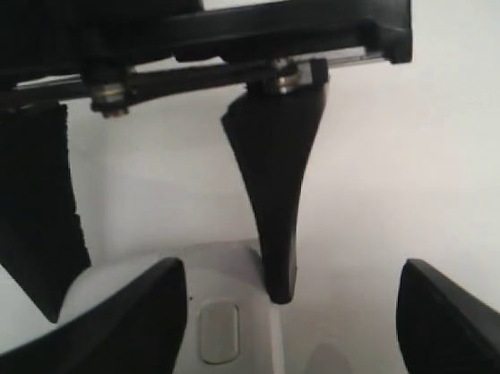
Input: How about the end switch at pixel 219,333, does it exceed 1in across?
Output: No
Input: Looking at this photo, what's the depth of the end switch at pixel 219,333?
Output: 137mm
